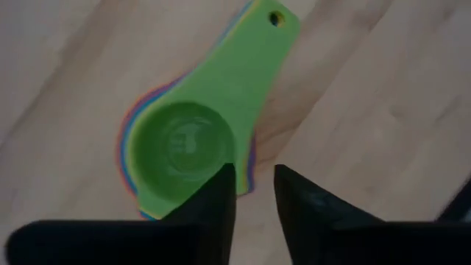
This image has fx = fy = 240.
shift to point the fingers at the green cup at pixel <187, 150>: left: 38 mm and up: 2 mm
fingertip approach offset of the green cup at pixel <187, 150>: 25 mm
